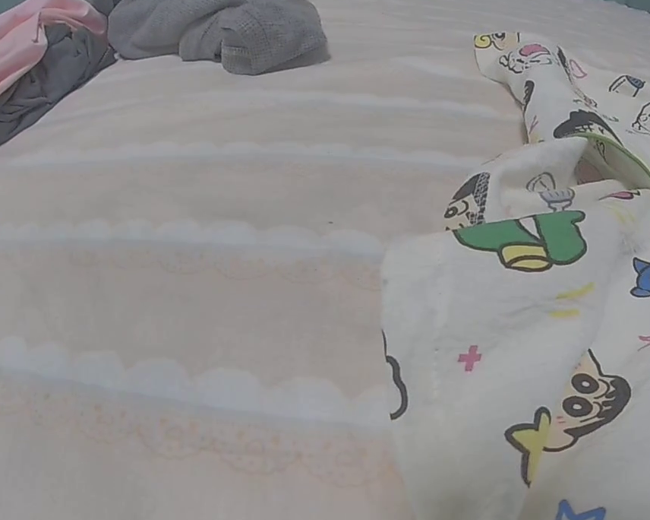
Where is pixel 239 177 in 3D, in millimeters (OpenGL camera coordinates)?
(-47, 45, -226)

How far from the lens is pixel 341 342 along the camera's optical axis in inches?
5.50

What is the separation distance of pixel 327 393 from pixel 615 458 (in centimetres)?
9.5

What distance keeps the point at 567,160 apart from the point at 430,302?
0.123 meters

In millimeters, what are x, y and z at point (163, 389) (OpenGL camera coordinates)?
(-59, -42, -136)

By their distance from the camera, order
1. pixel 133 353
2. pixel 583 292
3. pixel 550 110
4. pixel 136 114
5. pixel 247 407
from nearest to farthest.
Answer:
1. pixel 583 292
2. pixel 247 407
3. pixel 133 353
4. pixel 550 110
5. pixel 136 114

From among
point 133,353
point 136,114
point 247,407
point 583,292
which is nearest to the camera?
point 583,292

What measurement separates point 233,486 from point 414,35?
0.448m

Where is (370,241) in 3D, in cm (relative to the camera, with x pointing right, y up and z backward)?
(1.9, 0.8, -17.6)

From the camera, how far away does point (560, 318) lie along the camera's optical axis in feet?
0.322

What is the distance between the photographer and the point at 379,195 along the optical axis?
20.1 cm

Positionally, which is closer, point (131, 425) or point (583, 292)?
point (583, 292)

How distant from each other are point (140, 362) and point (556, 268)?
14.8 centimetres

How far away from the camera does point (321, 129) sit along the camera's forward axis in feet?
0.843

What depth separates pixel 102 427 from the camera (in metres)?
0.128

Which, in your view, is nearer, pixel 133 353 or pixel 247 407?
pixel 247 407

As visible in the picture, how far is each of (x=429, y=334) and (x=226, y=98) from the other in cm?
27.2

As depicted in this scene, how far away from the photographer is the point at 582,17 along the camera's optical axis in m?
0.596

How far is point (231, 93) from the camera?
0.315 meters

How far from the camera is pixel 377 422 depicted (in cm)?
11.6

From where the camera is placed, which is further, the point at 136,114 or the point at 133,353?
the point at 136,114

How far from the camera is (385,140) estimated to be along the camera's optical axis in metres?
0.241

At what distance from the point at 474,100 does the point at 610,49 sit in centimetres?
35.1
